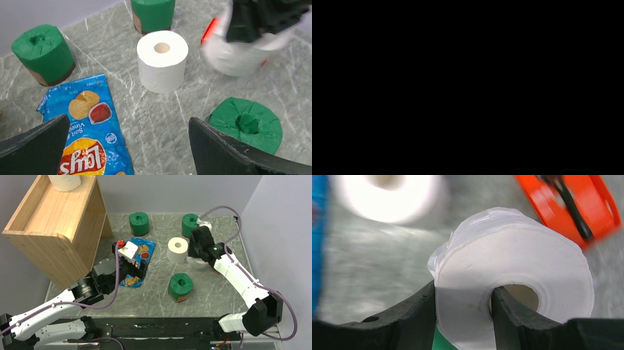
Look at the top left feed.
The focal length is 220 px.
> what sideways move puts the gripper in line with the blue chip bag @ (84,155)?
Roughly 9.9cm left.
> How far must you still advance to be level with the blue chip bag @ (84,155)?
Approximately 10.2cm.
